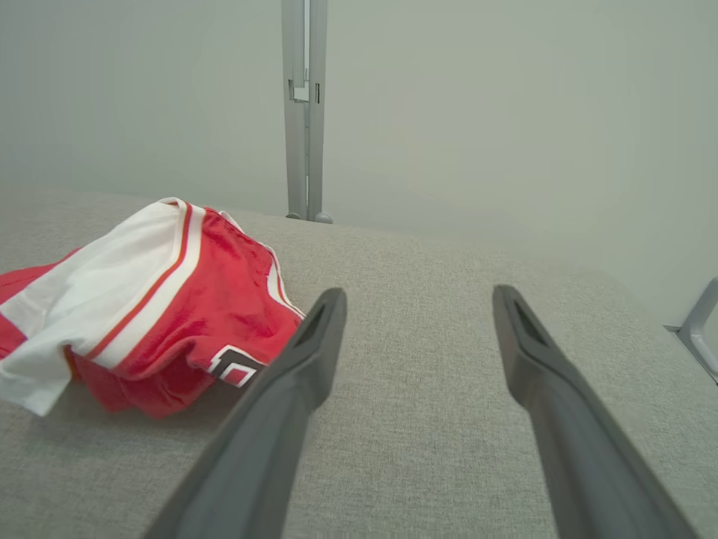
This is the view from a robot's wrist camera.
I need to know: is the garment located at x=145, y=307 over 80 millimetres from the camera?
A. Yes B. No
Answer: A
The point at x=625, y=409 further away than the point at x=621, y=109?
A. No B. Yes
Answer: A
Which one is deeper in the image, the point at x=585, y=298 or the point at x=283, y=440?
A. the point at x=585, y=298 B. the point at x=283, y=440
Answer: A
